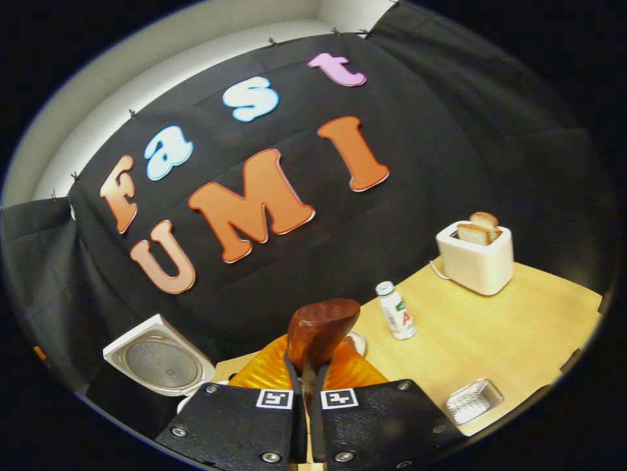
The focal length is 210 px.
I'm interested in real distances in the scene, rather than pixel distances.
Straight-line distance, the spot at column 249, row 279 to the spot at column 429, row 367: 0.67 metres.
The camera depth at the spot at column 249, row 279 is 0.75 metres.
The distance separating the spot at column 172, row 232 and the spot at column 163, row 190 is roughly 0.20 metres.
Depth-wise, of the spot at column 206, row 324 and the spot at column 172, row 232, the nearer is the spot at column 172, row 232.
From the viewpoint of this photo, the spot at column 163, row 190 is 0.65 metres away.
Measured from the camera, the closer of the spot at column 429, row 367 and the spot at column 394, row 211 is the spot at column 429, row 367.
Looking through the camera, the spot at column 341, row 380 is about 0.08 metres away.
